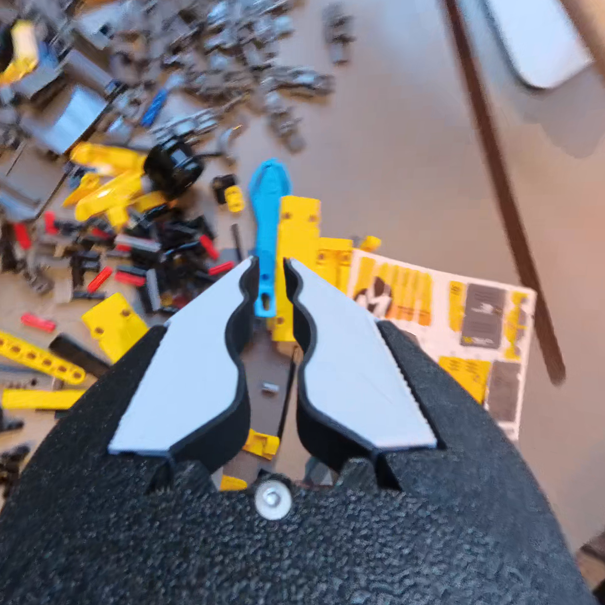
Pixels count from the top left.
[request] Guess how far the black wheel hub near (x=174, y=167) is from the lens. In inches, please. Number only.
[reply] 6.2
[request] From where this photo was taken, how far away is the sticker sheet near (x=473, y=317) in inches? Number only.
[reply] 10.7
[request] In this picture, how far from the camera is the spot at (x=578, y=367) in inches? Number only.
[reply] 12.5
